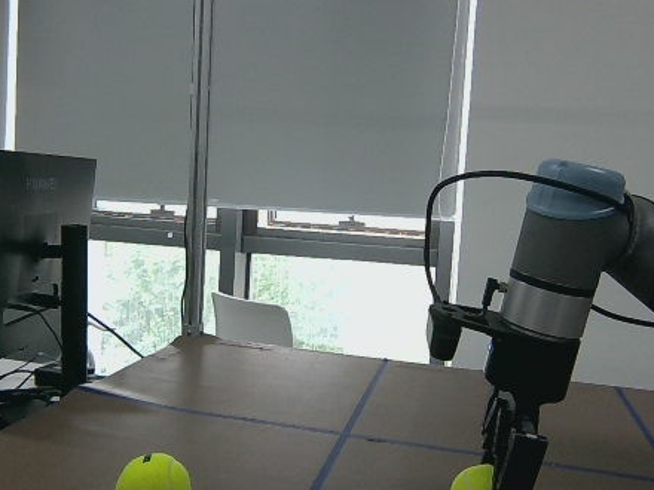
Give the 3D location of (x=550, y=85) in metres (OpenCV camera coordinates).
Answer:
(0.734, -0.526, 2.282)

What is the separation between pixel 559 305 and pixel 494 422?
133mm

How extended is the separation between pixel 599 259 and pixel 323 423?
0.471m

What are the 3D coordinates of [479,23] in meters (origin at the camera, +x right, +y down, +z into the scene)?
(0.506, -0.739, 2.297)

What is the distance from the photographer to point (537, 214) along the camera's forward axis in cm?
59.5

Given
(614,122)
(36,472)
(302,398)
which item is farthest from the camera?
(614,122)

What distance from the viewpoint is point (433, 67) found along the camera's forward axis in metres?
2.336

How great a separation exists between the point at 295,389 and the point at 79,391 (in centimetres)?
31.9

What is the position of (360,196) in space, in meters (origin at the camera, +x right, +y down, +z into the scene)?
(0.117, -0.171, 2.435)

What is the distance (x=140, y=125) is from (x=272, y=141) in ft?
1.742

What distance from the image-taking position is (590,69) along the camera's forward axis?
88.80 inches

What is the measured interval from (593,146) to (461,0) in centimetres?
64.9

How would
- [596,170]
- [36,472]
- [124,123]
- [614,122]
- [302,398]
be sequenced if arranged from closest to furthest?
[596,170], [36,472], [302,398], [614,122], [124,123]

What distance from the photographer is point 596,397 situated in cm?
114.1

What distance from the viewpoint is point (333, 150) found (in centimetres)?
243.1

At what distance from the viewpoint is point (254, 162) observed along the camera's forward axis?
2.488 m

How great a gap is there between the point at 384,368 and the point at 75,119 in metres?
1.892

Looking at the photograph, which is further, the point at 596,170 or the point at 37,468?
the point at 37,468

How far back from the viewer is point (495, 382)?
605 mm

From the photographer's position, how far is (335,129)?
7.941 feet

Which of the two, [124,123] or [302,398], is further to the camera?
[124,123]

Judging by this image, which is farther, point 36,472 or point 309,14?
point 309,14

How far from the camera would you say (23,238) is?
3.450 feet
